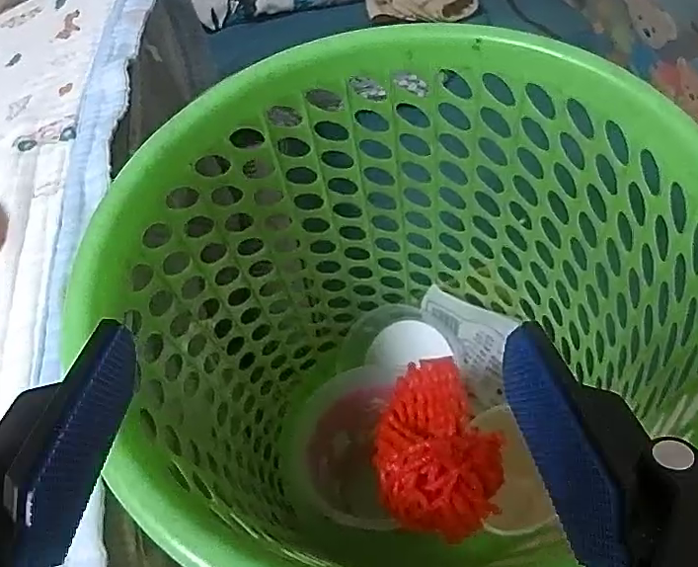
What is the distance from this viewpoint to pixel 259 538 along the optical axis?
19.2 centimetres

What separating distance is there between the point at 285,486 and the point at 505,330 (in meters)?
0.159

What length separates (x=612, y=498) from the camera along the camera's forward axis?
0.076m

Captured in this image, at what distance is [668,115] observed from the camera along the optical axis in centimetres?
23.4

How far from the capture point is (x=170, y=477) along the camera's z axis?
7.25 inches

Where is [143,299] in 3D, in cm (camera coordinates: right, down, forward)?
(-8.5, 0.9, 24.4)

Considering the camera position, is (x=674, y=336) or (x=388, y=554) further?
(x=388, y=554)

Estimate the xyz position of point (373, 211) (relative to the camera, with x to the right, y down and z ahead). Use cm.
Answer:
(1.5, -4.3, 36.9)

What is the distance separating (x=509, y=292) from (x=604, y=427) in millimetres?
318

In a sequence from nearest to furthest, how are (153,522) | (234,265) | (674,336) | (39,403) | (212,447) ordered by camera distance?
(39,403), (153,522), (674,336), (212,447), (234,265)

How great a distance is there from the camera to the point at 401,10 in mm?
876

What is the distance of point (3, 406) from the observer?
21.4cm

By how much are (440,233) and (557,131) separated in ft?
0.373

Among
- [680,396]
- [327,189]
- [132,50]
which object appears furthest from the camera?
[132,50]

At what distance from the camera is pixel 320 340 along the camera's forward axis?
16.36 inches

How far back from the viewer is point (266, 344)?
369mm

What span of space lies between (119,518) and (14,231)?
0.566 feet

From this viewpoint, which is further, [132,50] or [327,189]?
[132,50]

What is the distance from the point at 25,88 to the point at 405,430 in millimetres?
346

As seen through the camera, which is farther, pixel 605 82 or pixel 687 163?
pixel 605 82

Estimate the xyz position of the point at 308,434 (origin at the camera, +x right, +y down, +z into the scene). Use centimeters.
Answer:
(-2.1, 8.3, 32.9)

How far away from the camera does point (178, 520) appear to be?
164mm
